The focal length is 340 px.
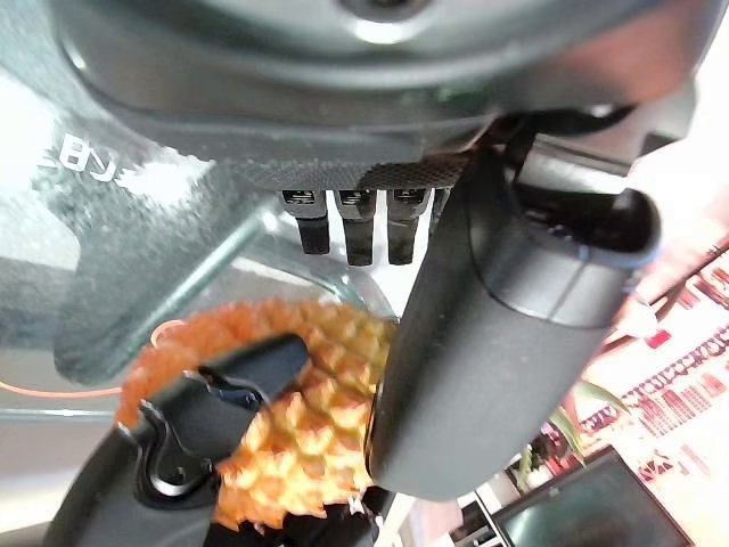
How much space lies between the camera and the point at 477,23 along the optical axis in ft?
0.131

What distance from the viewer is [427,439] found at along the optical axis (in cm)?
7.4

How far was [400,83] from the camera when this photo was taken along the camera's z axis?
0.046 metres

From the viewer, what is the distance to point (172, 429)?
0.338ft

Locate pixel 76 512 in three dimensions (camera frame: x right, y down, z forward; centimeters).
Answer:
(-8.6, 6.4, 9.8)

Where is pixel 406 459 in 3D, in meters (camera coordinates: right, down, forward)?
(0.006, 0.040, 0.080)

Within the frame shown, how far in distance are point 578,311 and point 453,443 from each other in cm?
3.9

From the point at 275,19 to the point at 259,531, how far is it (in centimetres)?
18.0

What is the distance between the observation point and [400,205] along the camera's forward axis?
0.436 feet

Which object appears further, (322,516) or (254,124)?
(322,516)

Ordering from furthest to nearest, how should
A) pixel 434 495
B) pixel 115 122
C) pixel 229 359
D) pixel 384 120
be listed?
pixel 115 122 → pixel 229 359 → pixel 434 495 → pixel 384 120

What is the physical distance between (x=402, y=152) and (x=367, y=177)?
31mm

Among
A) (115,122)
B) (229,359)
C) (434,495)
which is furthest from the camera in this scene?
(115,122)

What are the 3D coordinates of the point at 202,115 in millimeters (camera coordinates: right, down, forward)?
(-27, -27, 53)

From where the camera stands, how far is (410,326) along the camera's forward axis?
7.1cm

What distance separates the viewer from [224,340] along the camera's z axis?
0.499 feet

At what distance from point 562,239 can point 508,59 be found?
0.079 feet

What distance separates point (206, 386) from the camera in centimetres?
10.9

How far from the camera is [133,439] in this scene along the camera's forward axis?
10.1 centimetres

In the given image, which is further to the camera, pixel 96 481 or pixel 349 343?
pixel 349 343

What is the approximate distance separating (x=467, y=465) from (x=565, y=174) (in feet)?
0.204

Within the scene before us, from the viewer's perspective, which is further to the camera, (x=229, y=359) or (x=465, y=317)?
(x=229, y=359)

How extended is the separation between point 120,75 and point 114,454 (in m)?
0.101
